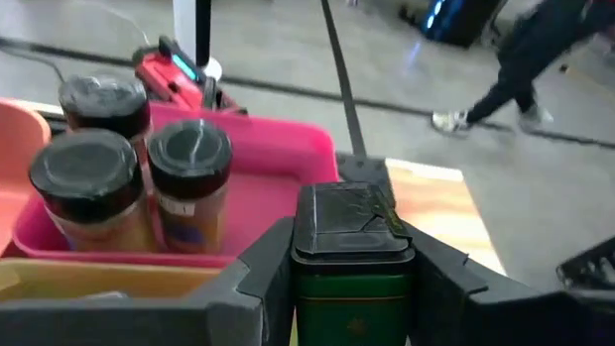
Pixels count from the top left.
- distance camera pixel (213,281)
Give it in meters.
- about 0.066 meters
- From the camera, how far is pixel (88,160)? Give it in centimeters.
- about 15.3 centimeters
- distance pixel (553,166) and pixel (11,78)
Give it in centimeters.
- about 293.7 centimeters
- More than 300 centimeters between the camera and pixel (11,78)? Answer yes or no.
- no
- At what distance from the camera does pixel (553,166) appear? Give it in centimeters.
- about 199.9 centimeters
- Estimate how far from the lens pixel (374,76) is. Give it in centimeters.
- about 219.2 centimeters
